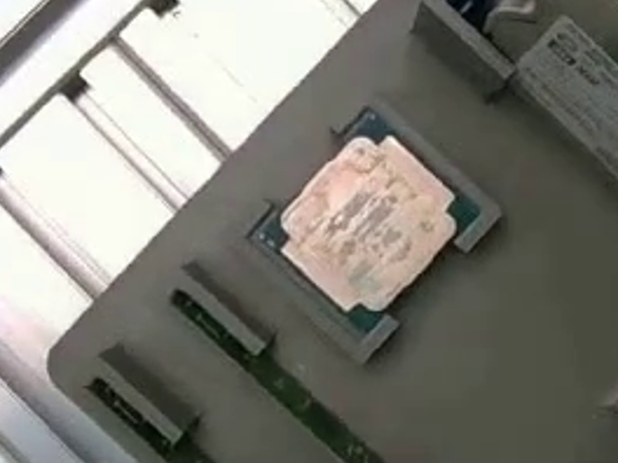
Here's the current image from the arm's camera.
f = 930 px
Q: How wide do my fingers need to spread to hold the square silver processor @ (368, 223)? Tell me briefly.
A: Looks like 4.9 centimeters.
